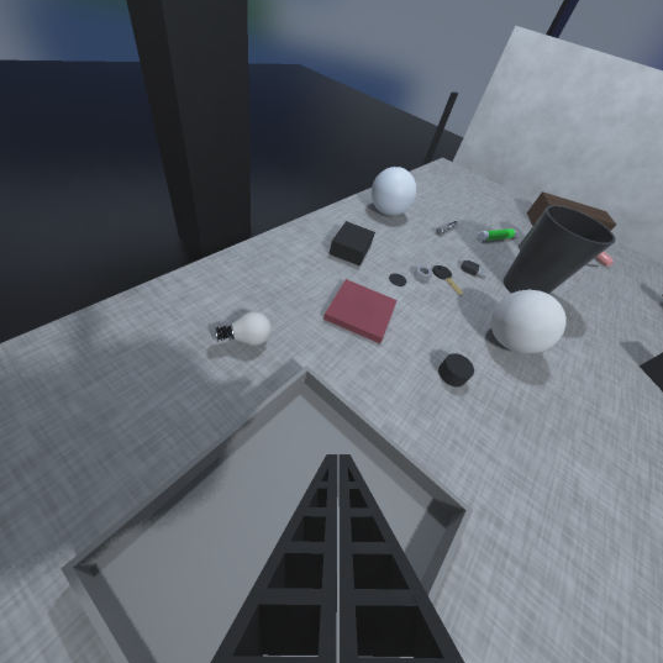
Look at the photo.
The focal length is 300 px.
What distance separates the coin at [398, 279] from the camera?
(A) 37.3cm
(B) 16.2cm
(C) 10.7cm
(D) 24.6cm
(A) 37.3cm

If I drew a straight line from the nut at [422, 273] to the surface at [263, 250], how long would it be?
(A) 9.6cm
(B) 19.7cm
(B) 19.7cm

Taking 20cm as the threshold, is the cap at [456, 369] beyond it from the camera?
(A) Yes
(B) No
(A) Yes

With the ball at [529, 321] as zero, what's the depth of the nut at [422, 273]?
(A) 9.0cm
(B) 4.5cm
(A) 9.0cm

